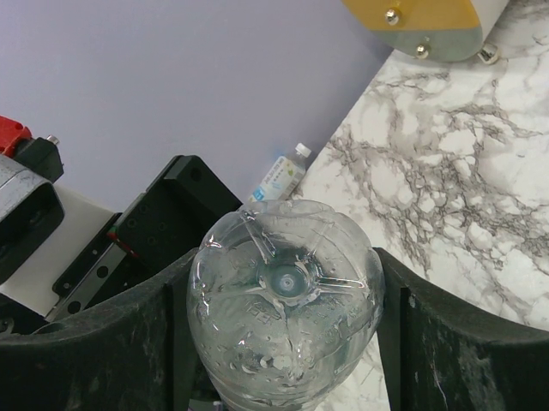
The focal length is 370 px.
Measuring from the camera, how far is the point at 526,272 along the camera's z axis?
0.370 meters

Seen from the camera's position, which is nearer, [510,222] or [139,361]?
[139,361]

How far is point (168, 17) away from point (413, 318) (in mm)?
638

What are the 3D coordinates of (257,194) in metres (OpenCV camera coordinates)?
(-0.032, -0.021, 0.758)

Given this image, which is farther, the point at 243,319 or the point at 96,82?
the point at 96,82

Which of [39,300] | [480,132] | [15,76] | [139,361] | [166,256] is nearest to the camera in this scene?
[139,361]

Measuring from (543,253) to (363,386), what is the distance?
0.891 feet

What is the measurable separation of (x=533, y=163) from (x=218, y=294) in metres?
0.440

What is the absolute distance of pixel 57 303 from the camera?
0.182 meters

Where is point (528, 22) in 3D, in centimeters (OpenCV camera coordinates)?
(35.2, -25.4, 48.3)

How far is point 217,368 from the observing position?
111 millimetres

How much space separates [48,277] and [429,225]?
1.437ft

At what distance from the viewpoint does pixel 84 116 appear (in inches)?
24.83

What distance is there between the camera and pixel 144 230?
0.662 ft

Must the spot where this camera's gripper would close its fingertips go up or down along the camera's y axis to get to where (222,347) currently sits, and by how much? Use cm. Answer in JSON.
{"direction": "down", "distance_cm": 2.1}

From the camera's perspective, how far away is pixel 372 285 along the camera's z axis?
11.3cm

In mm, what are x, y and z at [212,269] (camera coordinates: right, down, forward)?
(-19, 20, 116)

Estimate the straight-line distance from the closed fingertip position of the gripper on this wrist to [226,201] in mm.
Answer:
80

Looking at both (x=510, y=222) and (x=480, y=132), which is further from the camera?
(x=480, y=132)

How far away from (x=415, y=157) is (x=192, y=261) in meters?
0.496

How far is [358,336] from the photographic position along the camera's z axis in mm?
109

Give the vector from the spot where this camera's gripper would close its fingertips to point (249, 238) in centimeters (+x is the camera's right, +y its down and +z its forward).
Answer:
(-1.4, -0.9, -3.0)

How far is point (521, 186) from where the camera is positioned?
408 millimetres

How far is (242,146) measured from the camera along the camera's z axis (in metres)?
0.738

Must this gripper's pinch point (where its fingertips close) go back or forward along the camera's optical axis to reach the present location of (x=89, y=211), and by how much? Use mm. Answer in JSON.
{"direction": "forward", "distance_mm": 44}

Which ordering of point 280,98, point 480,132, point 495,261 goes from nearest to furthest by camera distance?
point 495,261 < point 480,132 < point 280,98

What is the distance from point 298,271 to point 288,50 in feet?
2.102
